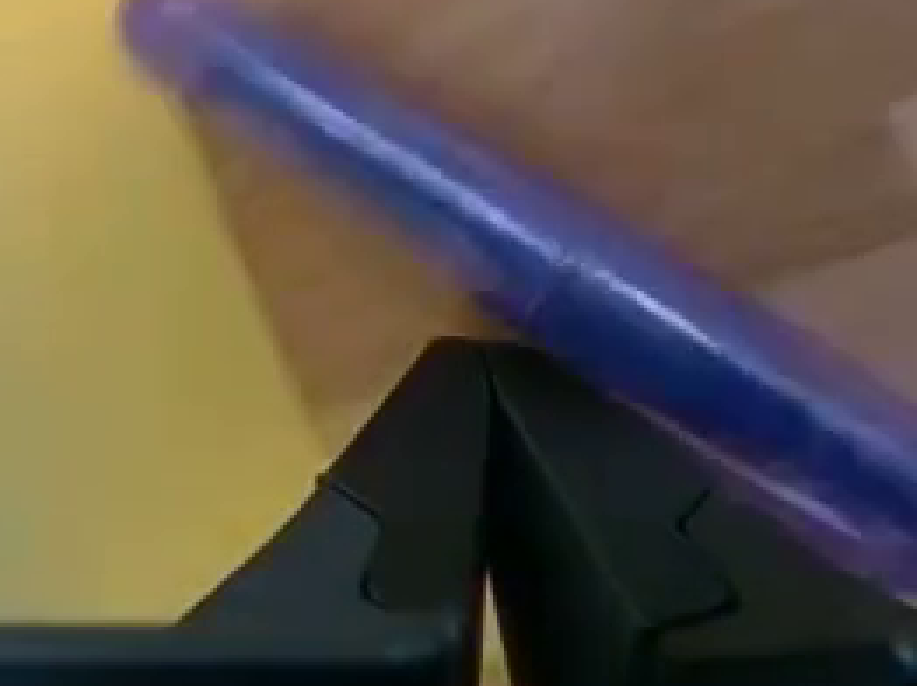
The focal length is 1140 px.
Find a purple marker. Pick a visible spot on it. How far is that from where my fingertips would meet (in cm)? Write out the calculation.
Where the fingertips would meet: pixel (497, 401), depth ≈ 11.0 cm
Purple marker: pixel (579, 288), depth ≈ 9.3 cm
Forward = object depth − fingertip depth = 9.3 − 11.0 = -1.7 cm
Right of the fingertips ≈ 0.5 cm
Down from the fingertips ≈ -1.2 cm
Total distance = √(forward² + right² + down²) = √((-1.7)² + 0.5² + (-1.2)²) = 2.1 cm
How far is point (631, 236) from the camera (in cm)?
9.4
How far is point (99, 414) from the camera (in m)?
0.102
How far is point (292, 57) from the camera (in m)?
0.103
